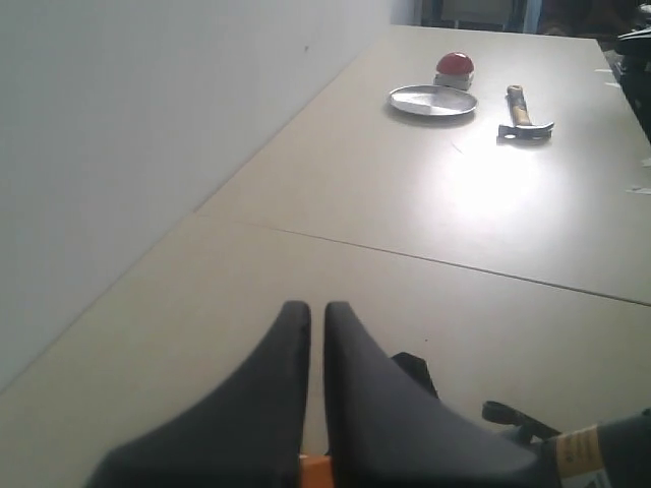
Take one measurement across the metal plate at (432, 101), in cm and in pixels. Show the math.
Physical size ≈ 18.3 cm
Edges: (389, 101), (476, 101)
Size in the image = 476 - 389 = 87 px
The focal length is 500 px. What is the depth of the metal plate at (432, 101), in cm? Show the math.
Depth = focal length · physical size / size in the image = 500 · 18.3 / 87 = 105.2 cm
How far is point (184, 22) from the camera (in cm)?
61.6
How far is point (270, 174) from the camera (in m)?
0.816
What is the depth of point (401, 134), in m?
0.940
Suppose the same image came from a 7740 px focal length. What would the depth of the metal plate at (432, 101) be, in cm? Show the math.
Depth = focal length · physical size / size in the image = 7740 · 18.3 / 87 = 1628.1 cm
